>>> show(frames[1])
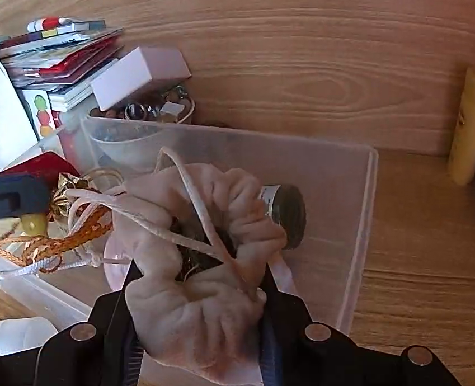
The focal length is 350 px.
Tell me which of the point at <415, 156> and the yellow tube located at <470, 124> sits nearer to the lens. I'd say the yellow tube located at <470, 124>.
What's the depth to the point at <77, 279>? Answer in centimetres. The camera is 23.2 cm from the point at <77, 279>.
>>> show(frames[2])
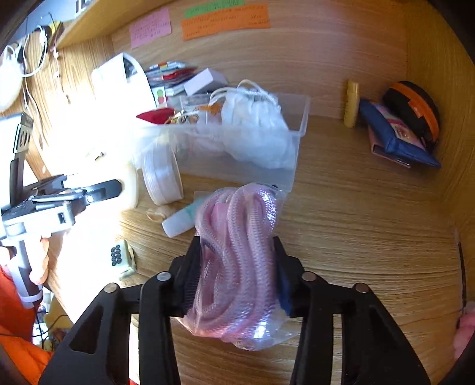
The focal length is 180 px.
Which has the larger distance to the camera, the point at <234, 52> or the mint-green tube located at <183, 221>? That's the point at <234, 52>.
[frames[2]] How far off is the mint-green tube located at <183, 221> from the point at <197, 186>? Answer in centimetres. Roughly 6.6 cm in a straight line.
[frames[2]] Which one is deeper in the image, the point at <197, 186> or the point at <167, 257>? That's the point at <197, 186>.
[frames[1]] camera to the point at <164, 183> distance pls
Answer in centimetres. Maybe 9.5 cm.
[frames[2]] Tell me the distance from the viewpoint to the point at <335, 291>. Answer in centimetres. Depth: 6.5 cm.
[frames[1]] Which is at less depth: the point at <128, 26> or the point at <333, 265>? The point at <333, 265> is nearer.
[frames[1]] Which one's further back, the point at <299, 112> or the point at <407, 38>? That's the point at <299, 112>.
